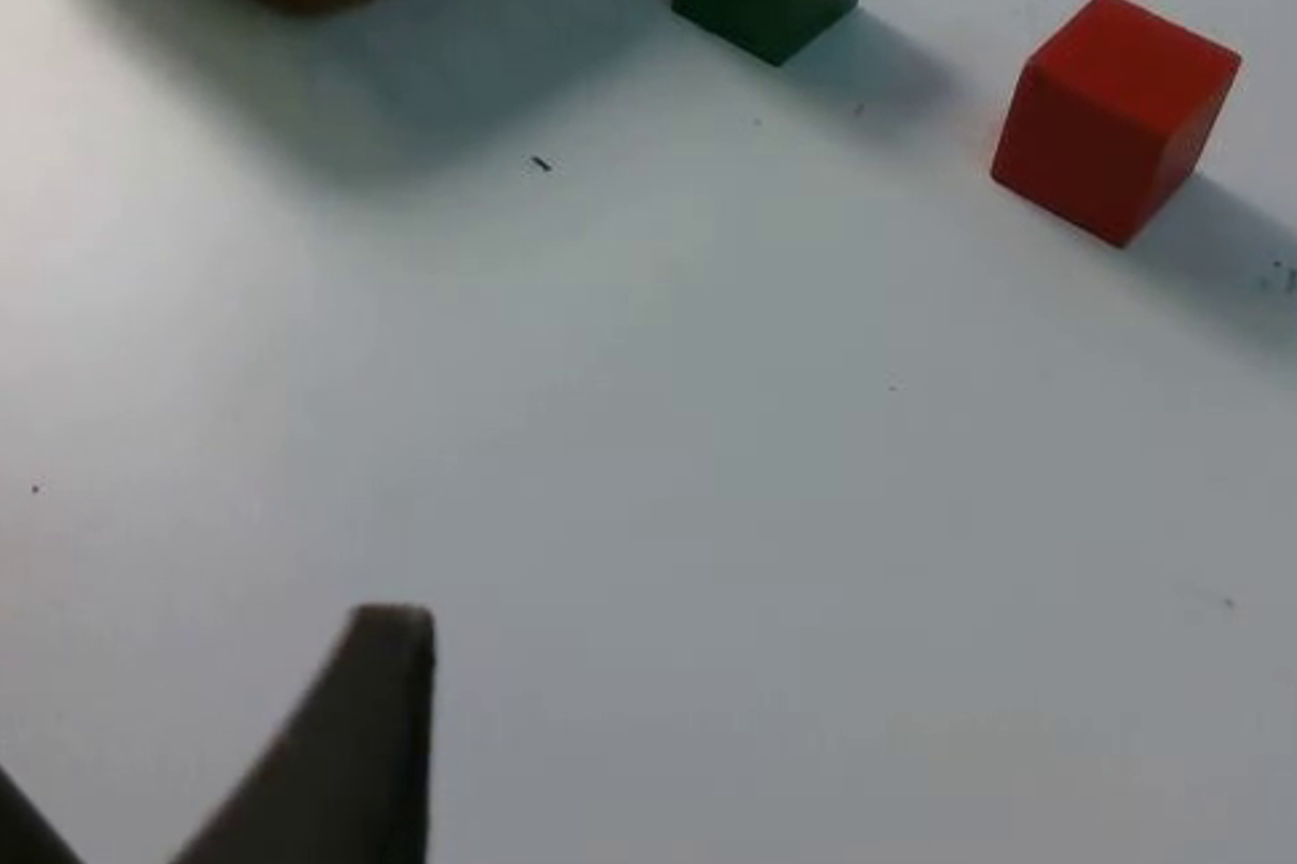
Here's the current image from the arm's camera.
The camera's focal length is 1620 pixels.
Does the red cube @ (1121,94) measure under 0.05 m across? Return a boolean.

false

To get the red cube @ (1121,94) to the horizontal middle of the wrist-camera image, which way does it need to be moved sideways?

left

